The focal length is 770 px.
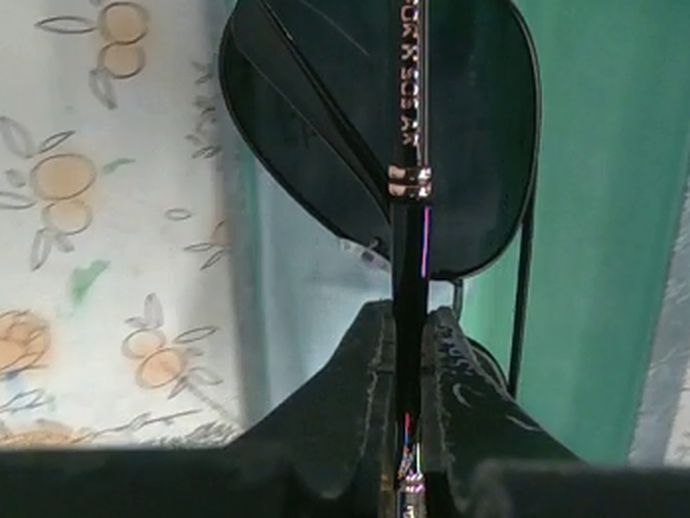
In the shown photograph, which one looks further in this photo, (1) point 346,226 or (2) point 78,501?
(1) point 346,226

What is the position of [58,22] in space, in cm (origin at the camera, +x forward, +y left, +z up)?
(16.0, 5.8, 4.8)

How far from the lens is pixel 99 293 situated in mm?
193

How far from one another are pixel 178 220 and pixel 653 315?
113 millimetres

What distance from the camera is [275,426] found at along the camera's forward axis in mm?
88

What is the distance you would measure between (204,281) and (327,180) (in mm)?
82

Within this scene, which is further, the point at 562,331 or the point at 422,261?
the point at 562,331

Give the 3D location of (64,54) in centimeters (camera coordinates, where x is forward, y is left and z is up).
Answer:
(16.3, 5.8, 4.3)

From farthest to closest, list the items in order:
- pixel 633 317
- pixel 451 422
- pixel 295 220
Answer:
1. pixel 295 220
2. pixel 633 317
3. pixel 451 422

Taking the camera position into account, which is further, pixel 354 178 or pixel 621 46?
pixel 621 46

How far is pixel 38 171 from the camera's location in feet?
0.567

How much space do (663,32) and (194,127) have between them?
10.6 centimetres

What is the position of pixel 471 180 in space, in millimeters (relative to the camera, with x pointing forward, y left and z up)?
(131, -22, 13)

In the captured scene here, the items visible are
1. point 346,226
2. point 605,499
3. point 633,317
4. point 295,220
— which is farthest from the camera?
point 295,220

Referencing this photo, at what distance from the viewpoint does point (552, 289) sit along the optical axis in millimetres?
196

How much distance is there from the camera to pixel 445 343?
118mm

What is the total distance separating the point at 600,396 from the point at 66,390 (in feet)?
0.437

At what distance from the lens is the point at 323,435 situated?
0.085 meters

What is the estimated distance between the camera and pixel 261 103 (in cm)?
13.0

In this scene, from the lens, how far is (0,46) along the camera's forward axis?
15.8 cm

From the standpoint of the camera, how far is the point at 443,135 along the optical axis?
125 millimetres

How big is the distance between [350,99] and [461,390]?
50 mm

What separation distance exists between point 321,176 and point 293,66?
0.020 metres
